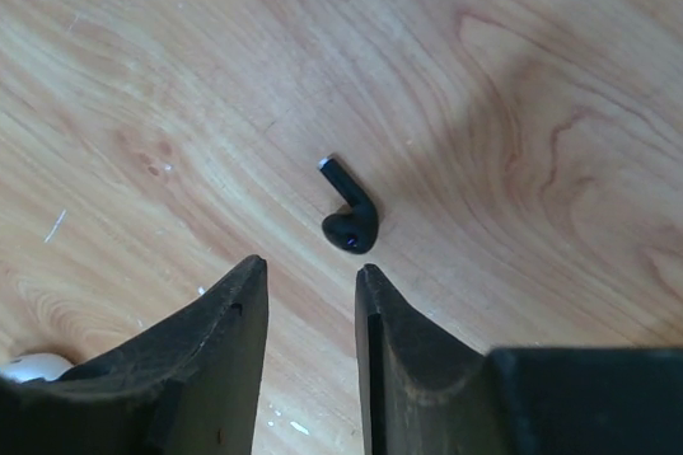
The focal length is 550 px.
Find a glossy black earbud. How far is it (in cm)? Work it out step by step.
Pixel: (350, 226)
Edges: (347, 173), (352, 252)
Size in the image = √((352 - 347)² + (252 - 173)²) = 79 px
Physical size ≈ 2.5 cm
Distance from the camera = focal length × physical size / size in the image = 550 × 2.5 / 79 = 17.4 cm
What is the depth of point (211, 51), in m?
0.174
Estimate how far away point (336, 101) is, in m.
0.166
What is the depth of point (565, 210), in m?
0.156
